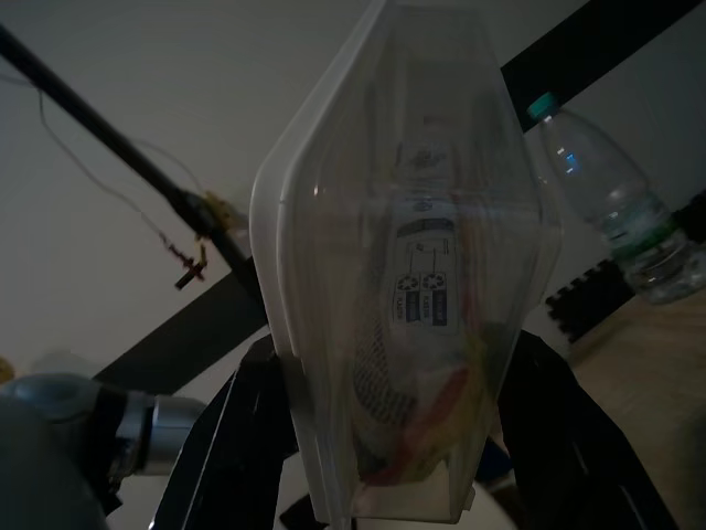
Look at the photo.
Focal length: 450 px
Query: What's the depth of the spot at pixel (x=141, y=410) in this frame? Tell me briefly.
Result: Close to 13.2 in.
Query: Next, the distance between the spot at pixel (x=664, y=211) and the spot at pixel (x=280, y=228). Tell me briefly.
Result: Roughly 21.2 in.
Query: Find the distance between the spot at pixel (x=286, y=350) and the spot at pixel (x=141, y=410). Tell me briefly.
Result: About 12.1 in, straight-line.
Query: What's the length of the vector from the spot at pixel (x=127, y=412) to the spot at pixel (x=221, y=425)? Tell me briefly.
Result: Around 12.2 in.
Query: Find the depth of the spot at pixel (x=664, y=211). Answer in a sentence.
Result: The depth is 19.0 in.
